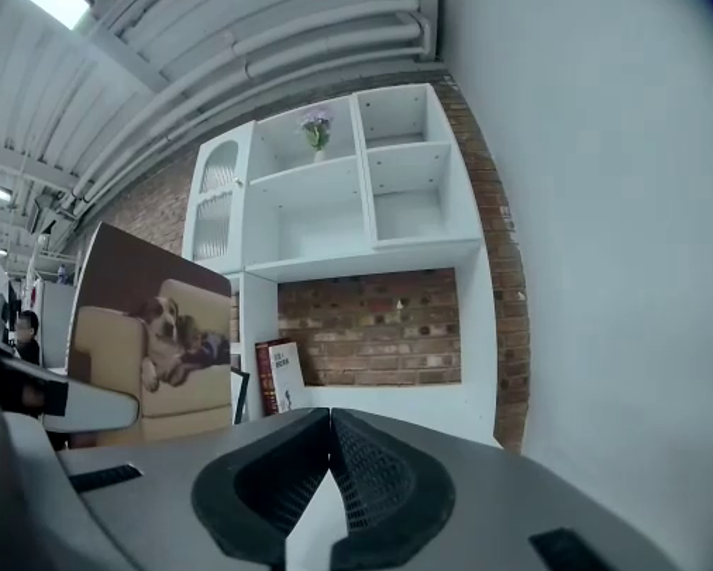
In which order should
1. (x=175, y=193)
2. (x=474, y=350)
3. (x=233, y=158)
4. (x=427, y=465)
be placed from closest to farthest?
(x=427, y=465)
(x=474, y=350)
(x=233, y=158)
(x=175, y=193)

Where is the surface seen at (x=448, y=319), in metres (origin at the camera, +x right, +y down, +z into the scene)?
(0.366, 0.128, 0.813)

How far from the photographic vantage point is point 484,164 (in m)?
0.89

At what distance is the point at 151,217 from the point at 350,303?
66.58 inches

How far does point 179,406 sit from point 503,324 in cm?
99.8

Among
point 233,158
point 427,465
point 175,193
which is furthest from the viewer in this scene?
point 175,193

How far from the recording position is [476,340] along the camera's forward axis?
0.60 m

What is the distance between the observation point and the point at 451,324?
80.8 centimetres

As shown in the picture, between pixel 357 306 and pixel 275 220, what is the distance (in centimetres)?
50.5

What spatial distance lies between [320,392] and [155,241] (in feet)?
5.06

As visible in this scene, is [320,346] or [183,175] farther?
[183,175]

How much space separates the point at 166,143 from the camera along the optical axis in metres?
1.17

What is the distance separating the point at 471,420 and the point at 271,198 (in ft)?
3.45

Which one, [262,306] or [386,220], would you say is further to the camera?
[386,220]

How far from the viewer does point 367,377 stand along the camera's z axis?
32.20 inches

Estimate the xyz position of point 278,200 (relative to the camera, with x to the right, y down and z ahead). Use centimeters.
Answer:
(-31.0, -35.0, 80.9)

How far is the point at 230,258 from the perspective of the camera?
2.043ft

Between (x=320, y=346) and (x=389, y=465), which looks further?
(x=320, y=346)

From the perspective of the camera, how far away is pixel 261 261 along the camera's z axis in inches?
28.72

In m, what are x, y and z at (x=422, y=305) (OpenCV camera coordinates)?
(0.261, 0.076, 0.837)

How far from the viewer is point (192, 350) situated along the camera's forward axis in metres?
0.17

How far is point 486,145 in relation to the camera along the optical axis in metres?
0.90

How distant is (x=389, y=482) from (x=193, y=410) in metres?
0.21
